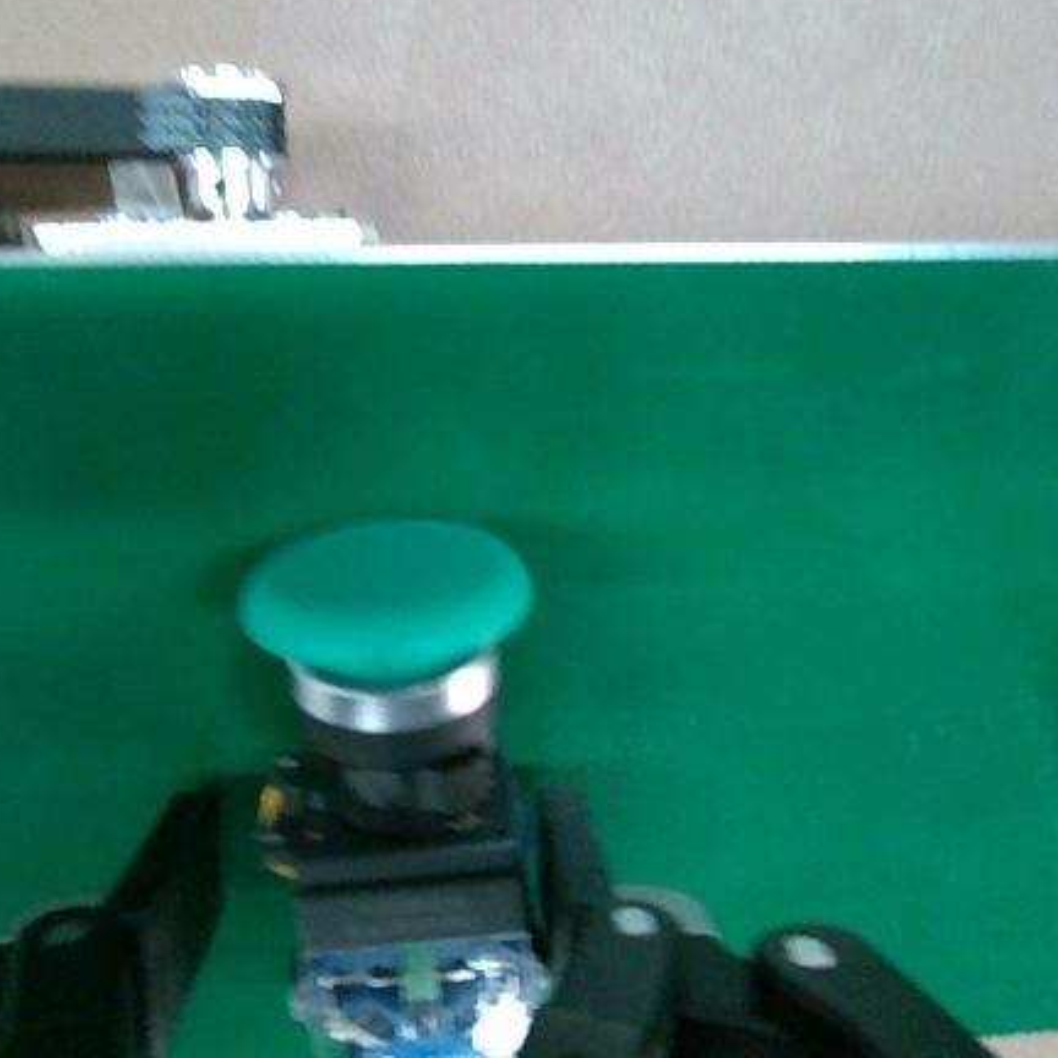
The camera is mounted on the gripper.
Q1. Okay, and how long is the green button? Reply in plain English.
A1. 4.0 cm, roughly.

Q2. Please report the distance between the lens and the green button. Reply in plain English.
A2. Somewhere near 12.9 cm.

